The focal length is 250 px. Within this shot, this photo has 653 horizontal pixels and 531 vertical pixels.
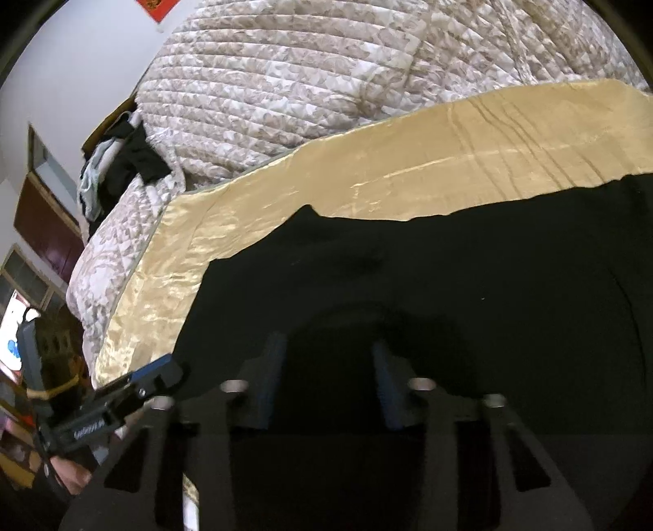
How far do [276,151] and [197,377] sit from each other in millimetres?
424

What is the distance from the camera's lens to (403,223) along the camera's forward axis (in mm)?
156

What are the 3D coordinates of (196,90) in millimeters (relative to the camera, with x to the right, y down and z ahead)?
(-279, -398, 383)

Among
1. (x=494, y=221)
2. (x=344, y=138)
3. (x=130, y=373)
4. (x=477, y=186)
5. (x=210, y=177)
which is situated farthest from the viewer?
(x=210, y=177)

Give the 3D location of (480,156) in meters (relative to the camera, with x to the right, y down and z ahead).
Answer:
(0.130, -0.097, 0.163)

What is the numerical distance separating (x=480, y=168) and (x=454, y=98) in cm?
24.6

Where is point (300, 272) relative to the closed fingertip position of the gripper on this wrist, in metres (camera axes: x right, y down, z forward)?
(-0.017, -0.037, 0.032)

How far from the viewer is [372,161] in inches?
9.61

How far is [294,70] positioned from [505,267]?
0.44 m

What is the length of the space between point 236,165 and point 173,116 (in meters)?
0.23

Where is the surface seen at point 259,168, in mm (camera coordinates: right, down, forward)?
(-126, -200, 440)

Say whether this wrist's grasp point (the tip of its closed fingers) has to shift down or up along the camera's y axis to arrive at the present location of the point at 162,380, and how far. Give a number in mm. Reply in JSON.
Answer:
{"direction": "down", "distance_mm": 43}

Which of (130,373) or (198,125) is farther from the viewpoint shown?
(198,125)

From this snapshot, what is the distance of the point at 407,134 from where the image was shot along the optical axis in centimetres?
24.5

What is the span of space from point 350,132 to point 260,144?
200 millimetres

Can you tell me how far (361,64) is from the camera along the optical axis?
0.928 feet

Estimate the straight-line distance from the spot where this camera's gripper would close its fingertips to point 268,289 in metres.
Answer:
0.06

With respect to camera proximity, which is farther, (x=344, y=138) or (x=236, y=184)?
(x=236, y=184)

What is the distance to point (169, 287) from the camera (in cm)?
33.3

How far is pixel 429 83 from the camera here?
287 mm

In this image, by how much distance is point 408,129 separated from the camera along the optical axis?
253 millimetres

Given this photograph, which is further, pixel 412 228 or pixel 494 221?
pixel 412 228

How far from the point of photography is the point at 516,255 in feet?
0.31

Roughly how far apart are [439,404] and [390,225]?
0.394 feet

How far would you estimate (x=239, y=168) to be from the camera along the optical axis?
1.582 feet

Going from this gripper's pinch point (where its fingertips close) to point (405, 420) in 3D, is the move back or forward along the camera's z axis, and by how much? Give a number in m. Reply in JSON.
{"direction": "back", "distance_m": 0.068}

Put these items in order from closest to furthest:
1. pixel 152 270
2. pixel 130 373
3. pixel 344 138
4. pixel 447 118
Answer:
pixel 130 373, pixel 447 118, pixel 344 138, pixel 152 270
